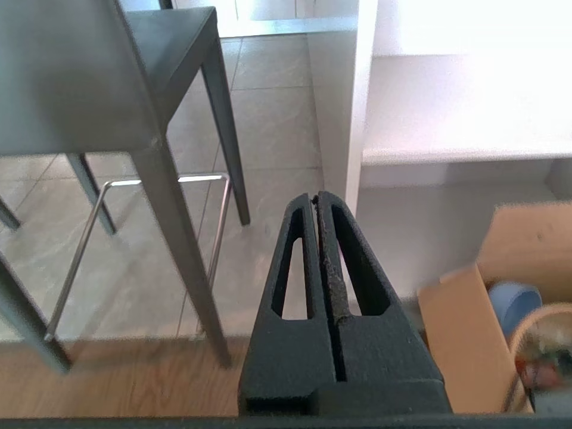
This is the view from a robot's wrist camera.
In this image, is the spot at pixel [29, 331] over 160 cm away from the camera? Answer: no
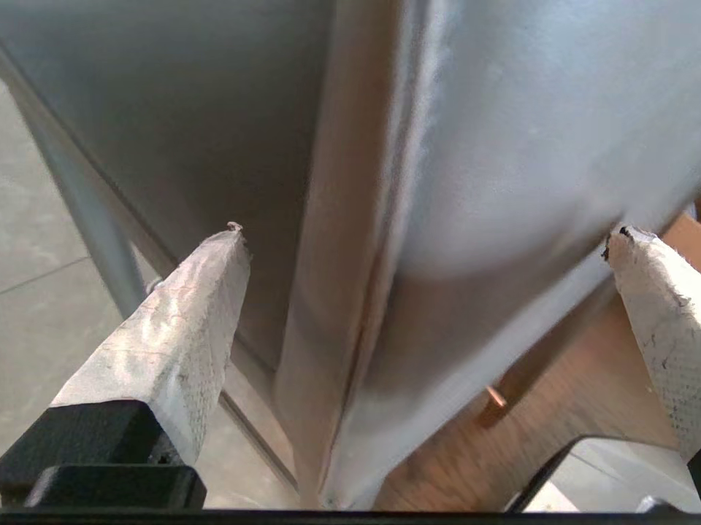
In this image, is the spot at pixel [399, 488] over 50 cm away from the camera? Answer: yes
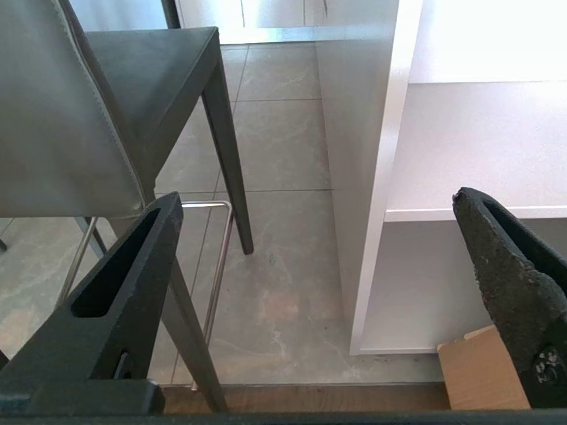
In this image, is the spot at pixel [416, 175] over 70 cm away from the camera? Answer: no
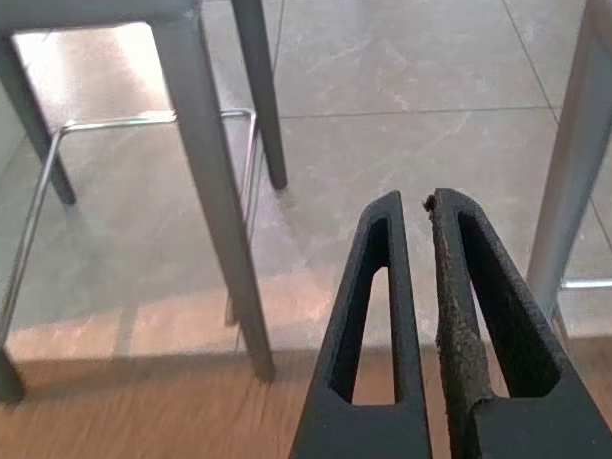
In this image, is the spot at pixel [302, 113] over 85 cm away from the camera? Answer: yes
